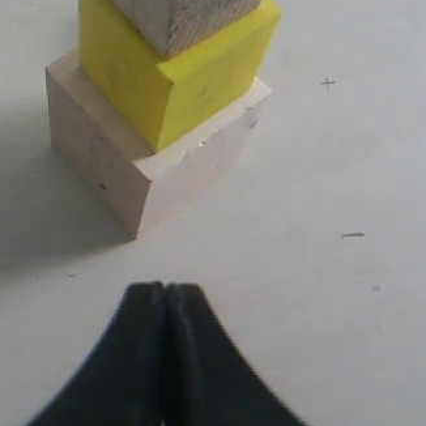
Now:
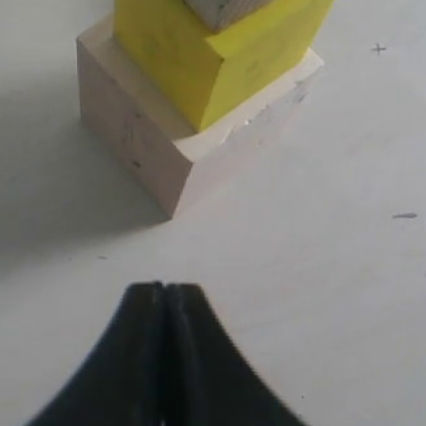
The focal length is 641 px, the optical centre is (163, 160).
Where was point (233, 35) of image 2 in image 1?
[181, 62]
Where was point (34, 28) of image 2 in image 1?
[8, 63]
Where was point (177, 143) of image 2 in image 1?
[136, 162]
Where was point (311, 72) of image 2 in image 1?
[259, 99]
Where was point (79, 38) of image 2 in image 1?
[47, 69]
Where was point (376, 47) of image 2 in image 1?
[325, 81]
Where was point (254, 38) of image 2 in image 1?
[200, 65]
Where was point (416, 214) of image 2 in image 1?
[363, 233]
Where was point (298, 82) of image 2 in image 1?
[248, 109]
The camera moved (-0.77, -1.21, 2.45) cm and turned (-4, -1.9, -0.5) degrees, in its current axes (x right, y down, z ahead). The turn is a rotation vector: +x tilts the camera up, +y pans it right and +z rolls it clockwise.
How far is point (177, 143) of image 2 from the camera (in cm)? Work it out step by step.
Same point in image 1: (136, 162)
Lens distortion: small
Corrected for the turn = (136, 162) rotated by (4, 1.9, 0.5) degrees = (157, 117)
Shift in y = 117 - 143 = -26 px
Pixels from centre = 117 - 160 = -43 px
Depth = (focal length × move down - pixels from centre × move ahead) / shift = (641 × (-1.21) - (-43) × 2.45) / (-26) = (-775.61 - (-105.35)) / (-26) = -670.26 / (-26) = 25.8 cm
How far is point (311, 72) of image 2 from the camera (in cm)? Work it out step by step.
Same point in image 1: (259, 99)
Lens distortion: small
Corrected for the turn = (259, 99) rotated by (4, 1.9, 0.5) degrees = (283, 54)
Shift in x = 283 - 311 = -28 px
Pixels from centre = 283 - 163 = 120 px
Depth = (focal length × move right - pixels from centre × move ahead) / shift = (641 × (-0.77) - 120 × 2.45) / (-28) = (-493.57 - 294) / (-28) = -787.57 / (-28) = 28.1 cm
